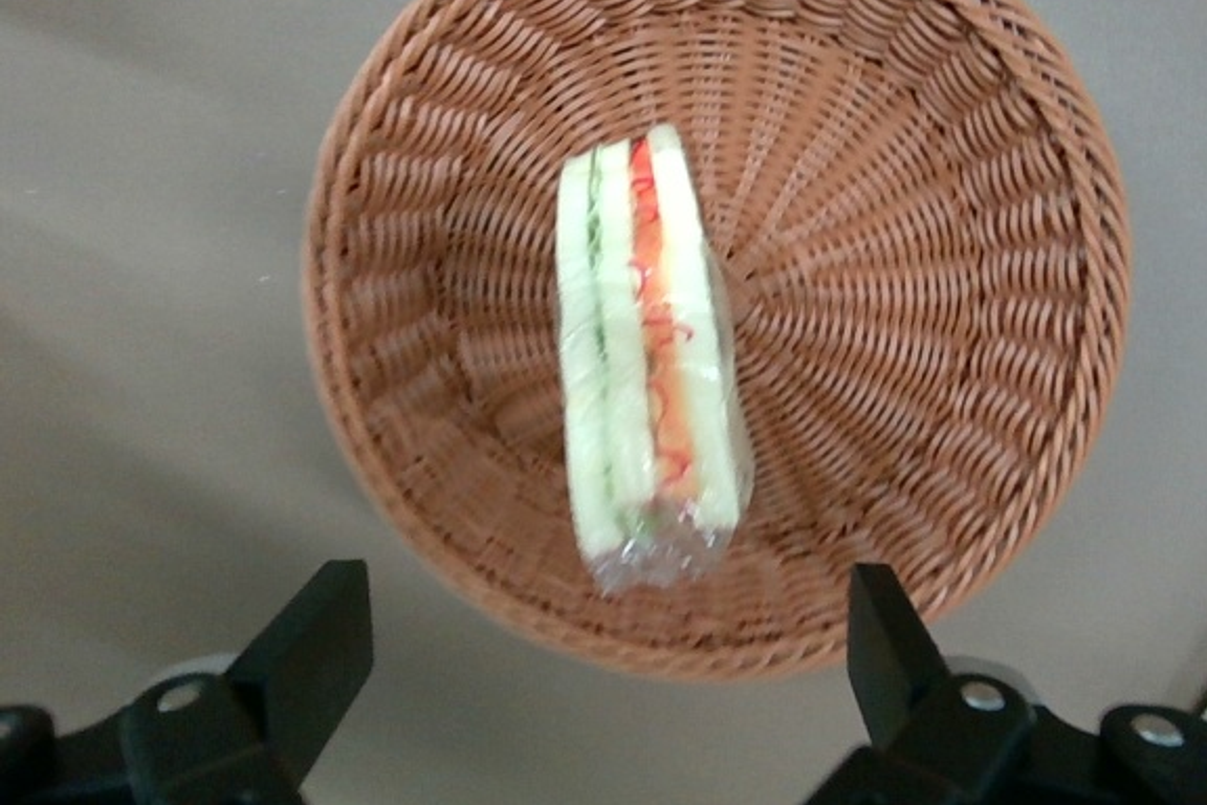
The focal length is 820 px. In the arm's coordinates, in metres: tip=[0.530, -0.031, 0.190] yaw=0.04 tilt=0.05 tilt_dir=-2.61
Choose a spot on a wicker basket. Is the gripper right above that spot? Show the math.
Wicker basket: pixel (946, 221)
Where the gripper would land: (643, 450)
Gap right in the picture ≈ 0.111 m
Gap up in the picture ≈ 0.057 m
Picture right, in the arm's axes = (cos(yaw), sin(yaw)) = (cos(0.04), sin(0.04)) = (0.999, 0.040)
Picture up, in the arm's axes = (-sin(yaw), cos(yaw)) = (-0.040, 0.999)
Move = gap right · picture right + gap up · picture up = 0.111 · (0.999, 0.040) + 0.057 · (-0.040, 0.999) = (0.109, 0.061) m
Target = tip + move = (0.530, -0.031) + (0.109, 0.061) = (0.639, 0.030) m
Distance to move = √(0.109² + 0.061²) = 0.125 m
Lined up (within 0.02 m)? 0.125 ≥ 0.02, so no
